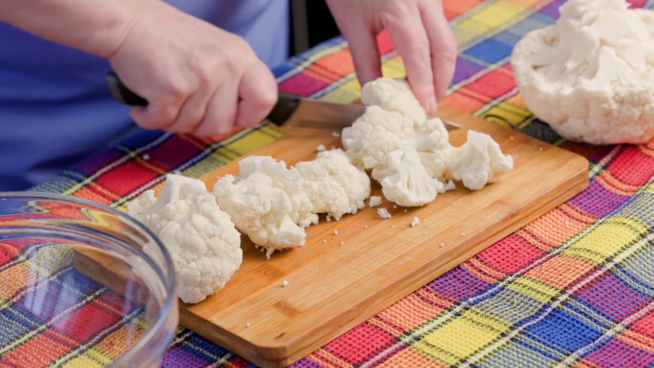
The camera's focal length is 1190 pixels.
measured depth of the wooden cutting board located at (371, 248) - 69 cm
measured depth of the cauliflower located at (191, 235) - 64 cm
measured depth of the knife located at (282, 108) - 80 cm
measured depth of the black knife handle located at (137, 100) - 76 cm
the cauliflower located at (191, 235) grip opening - 6 cm
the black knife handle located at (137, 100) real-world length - 13 cm
